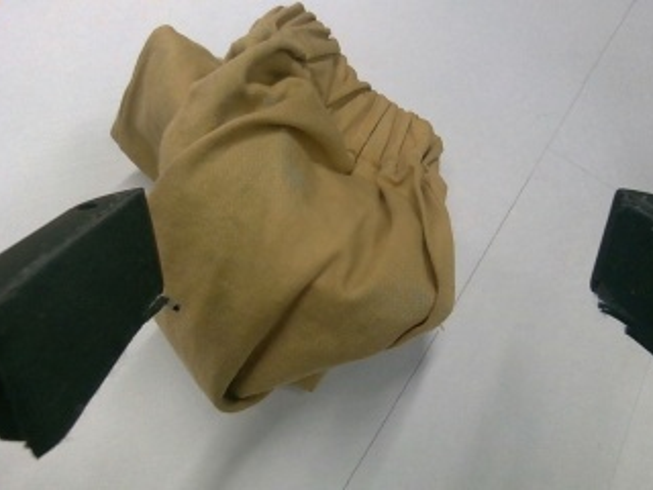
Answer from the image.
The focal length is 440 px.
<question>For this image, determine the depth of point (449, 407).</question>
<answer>18.6 centimetres.</answer>
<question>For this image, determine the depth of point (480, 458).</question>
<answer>17.8 centimetres.</answer>
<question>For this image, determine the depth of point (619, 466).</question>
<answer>18.2 centimetres.</answer>
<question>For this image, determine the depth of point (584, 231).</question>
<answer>23.2 centimetres.</answer>
